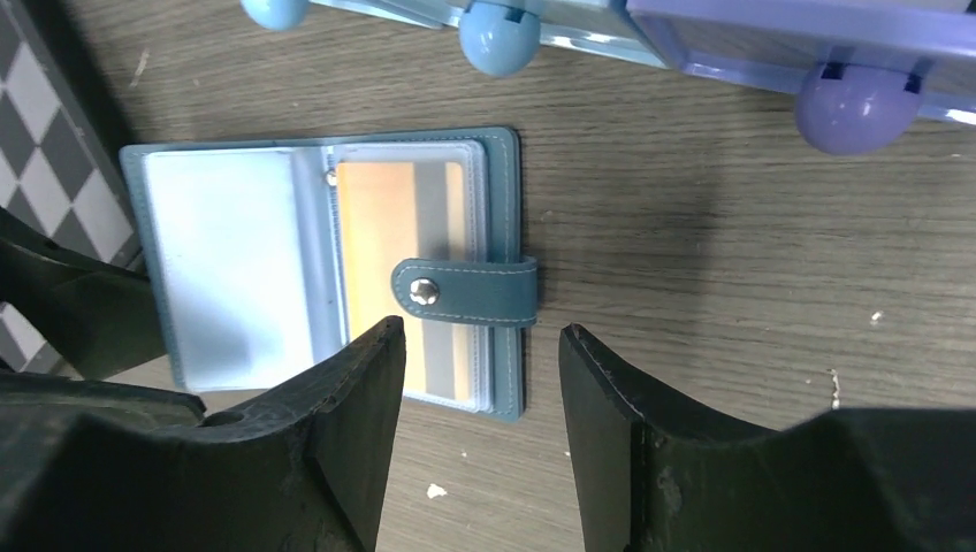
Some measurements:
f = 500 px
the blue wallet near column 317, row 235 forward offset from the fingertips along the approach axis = 5.1 centimeters
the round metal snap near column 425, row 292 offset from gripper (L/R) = left 1.8 centimeters
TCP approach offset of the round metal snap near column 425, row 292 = 1.7 centimeters
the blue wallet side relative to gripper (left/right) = left
